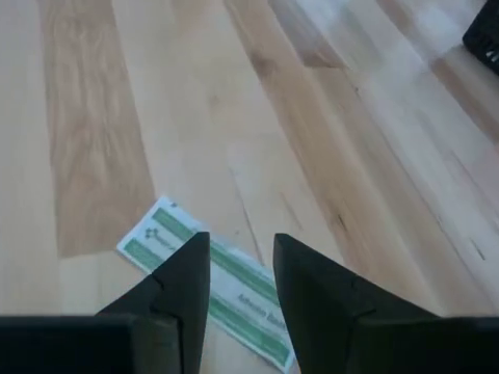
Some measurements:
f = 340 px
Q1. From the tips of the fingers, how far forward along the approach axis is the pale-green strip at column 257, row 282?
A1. 32 millimeters

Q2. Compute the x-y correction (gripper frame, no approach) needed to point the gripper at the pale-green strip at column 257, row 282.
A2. Right 10 millimeters / down 38 millimeters

